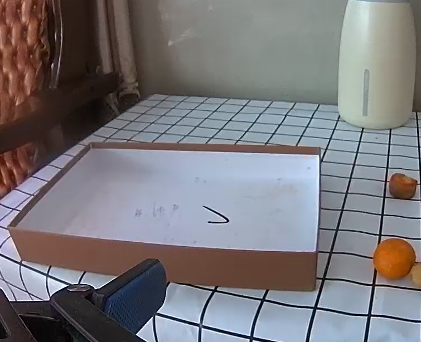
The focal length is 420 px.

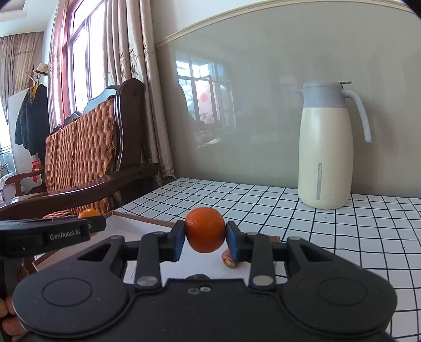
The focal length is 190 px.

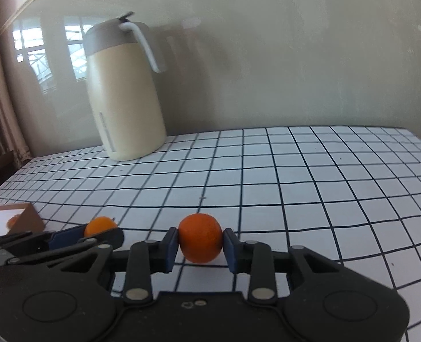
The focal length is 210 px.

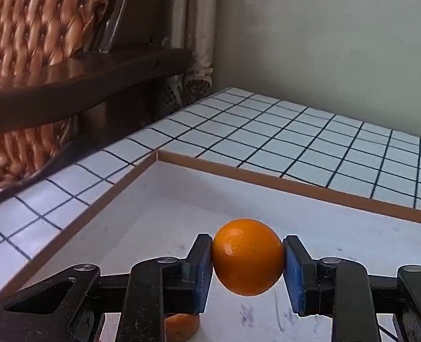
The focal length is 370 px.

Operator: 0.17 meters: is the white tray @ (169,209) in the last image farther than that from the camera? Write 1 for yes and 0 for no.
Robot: 1
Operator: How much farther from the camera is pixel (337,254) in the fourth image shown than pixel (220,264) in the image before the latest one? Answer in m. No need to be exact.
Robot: 0.10 meters
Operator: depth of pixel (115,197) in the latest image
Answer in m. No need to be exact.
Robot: 0.27 meters
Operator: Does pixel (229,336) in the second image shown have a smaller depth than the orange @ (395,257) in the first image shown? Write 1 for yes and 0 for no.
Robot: 1
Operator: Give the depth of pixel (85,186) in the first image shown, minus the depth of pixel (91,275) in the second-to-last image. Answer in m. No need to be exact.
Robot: 0.51 meters
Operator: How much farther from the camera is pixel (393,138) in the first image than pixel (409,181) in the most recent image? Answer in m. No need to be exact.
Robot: 0.23 meters
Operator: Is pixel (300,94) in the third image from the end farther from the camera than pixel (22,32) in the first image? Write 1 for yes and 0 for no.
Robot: 0
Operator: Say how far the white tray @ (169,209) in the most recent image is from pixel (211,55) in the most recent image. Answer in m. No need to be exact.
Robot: 0.43 meters
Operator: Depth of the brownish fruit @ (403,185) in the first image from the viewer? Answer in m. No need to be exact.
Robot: 0.46 meters
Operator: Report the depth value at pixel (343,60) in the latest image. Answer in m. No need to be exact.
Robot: 0.57 meters
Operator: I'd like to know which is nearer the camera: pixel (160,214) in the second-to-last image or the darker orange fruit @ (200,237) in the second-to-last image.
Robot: the darker orange fruit @ (200,237) in the second-to-last image
